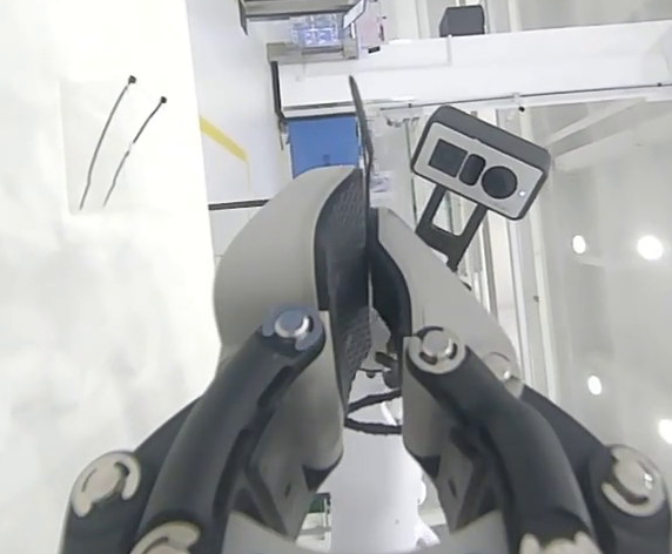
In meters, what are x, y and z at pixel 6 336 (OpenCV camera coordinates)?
(-0.179, 0.031, 0.303)

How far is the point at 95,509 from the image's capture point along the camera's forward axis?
76 millimetres

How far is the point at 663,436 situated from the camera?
4.284 m

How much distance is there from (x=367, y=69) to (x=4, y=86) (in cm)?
372.1

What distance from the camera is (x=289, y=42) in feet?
14.018

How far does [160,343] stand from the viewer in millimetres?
522

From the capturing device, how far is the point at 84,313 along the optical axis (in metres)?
0.388

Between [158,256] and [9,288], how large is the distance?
23.0 cm

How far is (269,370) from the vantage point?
87mm

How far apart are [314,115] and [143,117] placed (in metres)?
3.947

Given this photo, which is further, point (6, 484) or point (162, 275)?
point (162, 275)

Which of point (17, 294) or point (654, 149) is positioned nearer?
point (17, 294)

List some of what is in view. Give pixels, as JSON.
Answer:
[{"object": "zip tie", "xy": [361, 122]}]

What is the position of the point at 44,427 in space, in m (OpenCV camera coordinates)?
(-0.170, 0.086, 0.331)

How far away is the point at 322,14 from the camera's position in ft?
13.204

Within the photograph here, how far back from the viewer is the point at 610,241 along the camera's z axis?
4.792 metres

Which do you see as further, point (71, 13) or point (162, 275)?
point (162, 275)

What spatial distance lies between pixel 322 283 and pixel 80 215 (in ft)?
1.122
